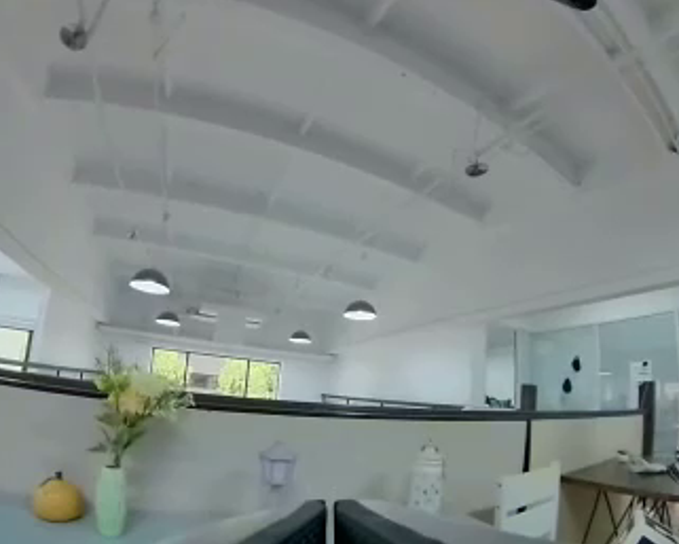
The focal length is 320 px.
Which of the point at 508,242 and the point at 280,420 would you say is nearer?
the point at 280,420

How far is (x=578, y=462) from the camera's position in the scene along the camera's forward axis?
1.14 m

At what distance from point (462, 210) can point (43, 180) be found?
5.14 metres

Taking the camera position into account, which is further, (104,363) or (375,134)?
(375,134)

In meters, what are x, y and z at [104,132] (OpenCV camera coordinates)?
(-2.458, -1.620, 2.961)

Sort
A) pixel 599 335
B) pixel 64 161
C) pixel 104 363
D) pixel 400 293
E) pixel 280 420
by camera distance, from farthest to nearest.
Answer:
pixel 400 293
pixel 599 335
pixel 64 161
pixel 280 420
pixel 104 363

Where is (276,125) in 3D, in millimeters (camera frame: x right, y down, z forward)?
(-654, -1573, 3362)

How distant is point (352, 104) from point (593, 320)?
454.6 cm

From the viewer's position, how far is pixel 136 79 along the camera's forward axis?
2700 mm

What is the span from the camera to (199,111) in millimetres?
3050

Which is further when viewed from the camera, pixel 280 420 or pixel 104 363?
pixel 280 420

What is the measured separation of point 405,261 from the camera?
559.2 centimetres

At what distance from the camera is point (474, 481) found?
2.795 ft

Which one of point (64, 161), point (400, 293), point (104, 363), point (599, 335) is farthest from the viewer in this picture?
point (400, 293)

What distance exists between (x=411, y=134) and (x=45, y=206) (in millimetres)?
4211

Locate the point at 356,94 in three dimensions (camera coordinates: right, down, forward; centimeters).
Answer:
(16.7, -170.7, 300.0)

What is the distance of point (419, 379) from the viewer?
15.961 feet

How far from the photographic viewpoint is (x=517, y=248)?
13.370 feet

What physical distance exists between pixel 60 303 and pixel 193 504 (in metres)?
5.00

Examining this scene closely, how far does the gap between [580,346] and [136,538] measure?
580.7 cm

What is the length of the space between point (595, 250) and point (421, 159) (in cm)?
220.2

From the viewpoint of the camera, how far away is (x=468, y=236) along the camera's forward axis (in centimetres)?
489.2

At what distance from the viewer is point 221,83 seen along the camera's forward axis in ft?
9.46
